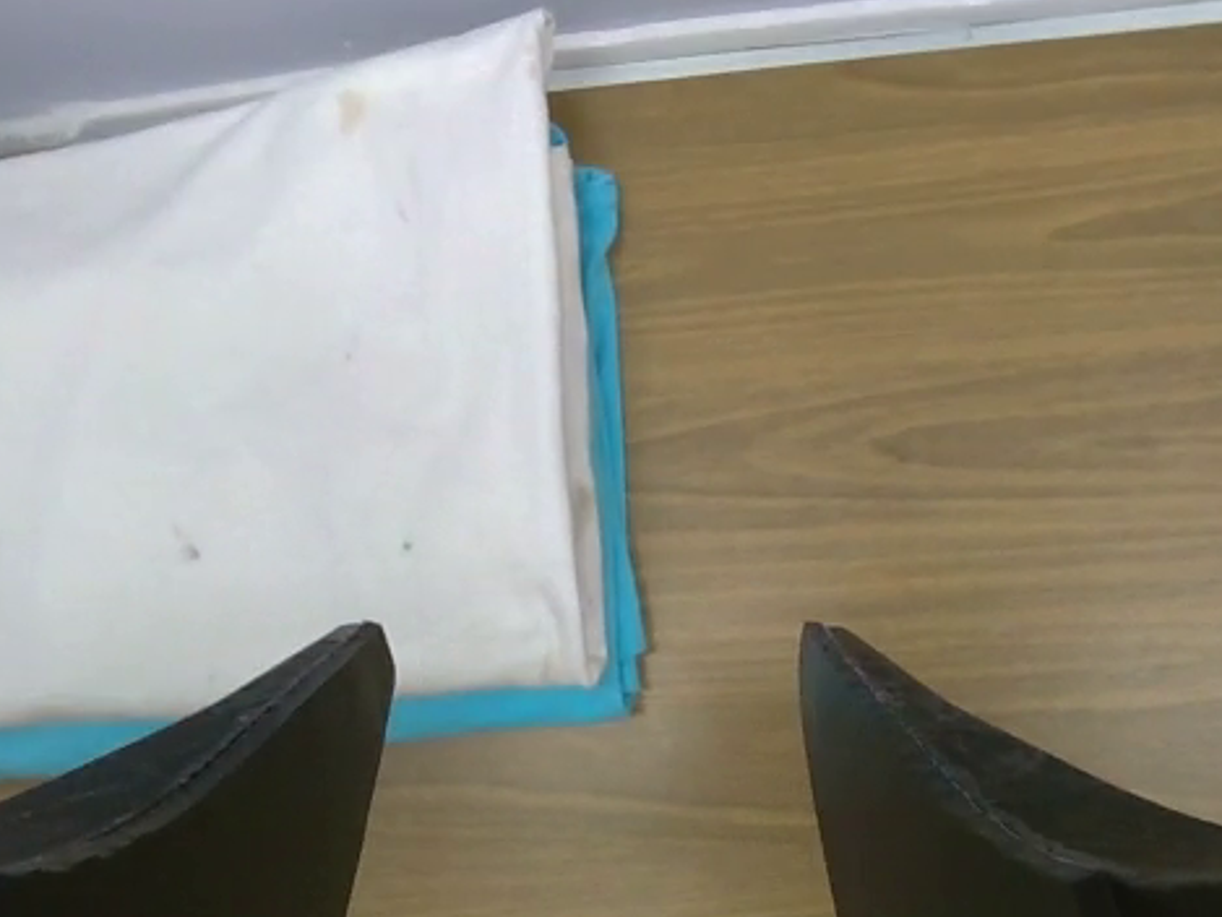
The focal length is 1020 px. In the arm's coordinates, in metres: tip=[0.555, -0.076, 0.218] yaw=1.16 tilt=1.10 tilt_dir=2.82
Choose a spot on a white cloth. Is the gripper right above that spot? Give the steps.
White cloth: pixel (175, 399)
Spot straight below the gripper: (719, 699)
Error right in the image ≈ -0.172 m
Error up in the image ≈ 0.097 m
Image right, in the arm's axes = (cos(yaw), sin(yaw)) = (cos(1.16), sin(1.16)) = (0.399, 0.917)
Image up, in the arm's axes = (-sin(yaw), cos(yaw)) = (-0.917, 0.399)
Move = error right × image right + error up × image up = -0.172 × (0.399, 0.917) + 0.097 × (-0.917, 0.399) = (-0.158, -0.119) m
Goal = tip + move = (0.555, -0.076) + (-0.158, -0.119) = (0.397, -0.195) m
Length of the move = √((-0.158)² + (-0.119)²) = 0.198 m
Lined up (within 0.02 m)? 0.198 ≥ 0.02, so no
